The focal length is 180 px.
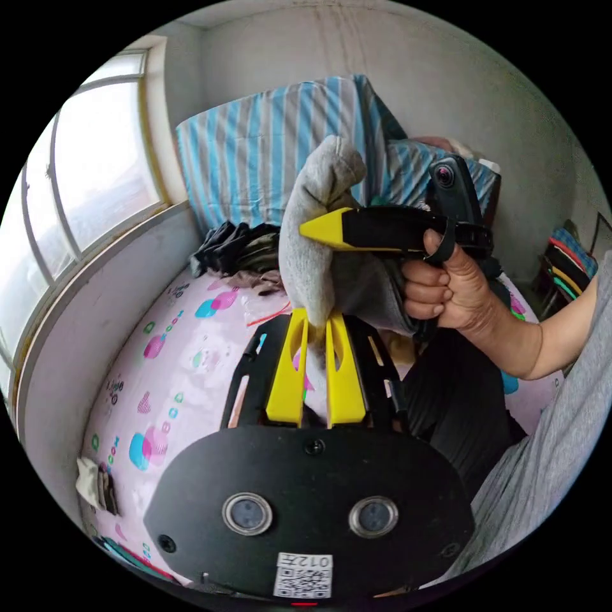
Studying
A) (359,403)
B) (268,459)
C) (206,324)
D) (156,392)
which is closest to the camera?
(268,459)

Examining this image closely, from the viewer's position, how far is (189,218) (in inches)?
48.73

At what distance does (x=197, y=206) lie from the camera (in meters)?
1.173

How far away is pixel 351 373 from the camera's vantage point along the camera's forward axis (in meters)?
0.078

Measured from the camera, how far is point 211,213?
1.181 meters

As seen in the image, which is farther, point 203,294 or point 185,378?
point 203,294

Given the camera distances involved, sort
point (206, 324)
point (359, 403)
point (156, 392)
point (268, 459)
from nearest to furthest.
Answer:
point (268, 459), point (359, 403), point (156, 392), point (206, 324)

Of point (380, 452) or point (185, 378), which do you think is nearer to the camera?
point (380, 452)

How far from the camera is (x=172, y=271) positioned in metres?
1.163

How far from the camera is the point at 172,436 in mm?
432

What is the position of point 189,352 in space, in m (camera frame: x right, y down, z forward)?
(-0.540, 0.188, 0.697)

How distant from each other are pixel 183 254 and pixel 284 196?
0.967 meters

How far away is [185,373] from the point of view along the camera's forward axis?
0.620m

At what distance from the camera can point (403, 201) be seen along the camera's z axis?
101.5 centimetres

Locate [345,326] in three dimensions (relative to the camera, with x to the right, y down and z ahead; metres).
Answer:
(0.021, 0.010, 0.106)

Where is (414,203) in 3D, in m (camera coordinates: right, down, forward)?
(0.737, -0.749, 1.004)

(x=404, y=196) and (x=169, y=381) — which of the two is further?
(x=404, y=196)

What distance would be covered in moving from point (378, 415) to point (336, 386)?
21 millimetres

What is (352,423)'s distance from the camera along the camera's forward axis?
61mm

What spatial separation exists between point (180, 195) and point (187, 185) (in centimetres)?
15.0

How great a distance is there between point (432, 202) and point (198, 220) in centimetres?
179.6

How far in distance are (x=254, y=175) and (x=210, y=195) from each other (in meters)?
0.402

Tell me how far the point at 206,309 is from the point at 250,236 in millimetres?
477
